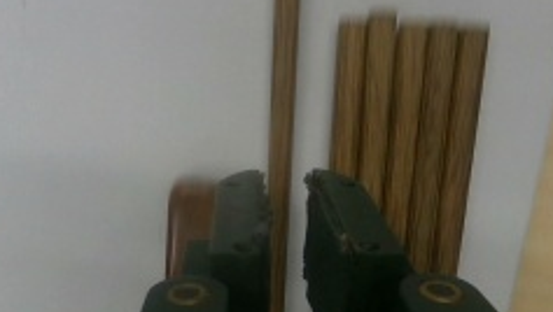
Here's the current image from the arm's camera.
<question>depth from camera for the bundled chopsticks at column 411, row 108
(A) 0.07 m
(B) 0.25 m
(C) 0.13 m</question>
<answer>(C) 0.13 m</answer>
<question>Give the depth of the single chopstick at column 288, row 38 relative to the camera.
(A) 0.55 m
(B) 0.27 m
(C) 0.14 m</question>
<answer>(C) 0.14 m</answer>
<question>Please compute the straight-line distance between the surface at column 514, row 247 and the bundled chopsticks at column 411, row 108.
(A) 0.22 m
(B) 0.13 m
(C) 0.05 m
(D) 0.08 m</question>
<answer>(C) 0.05 m</answer>
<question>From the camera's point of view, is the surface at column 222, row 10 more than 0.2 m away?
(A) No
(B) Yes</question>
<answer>(A) No</answer>
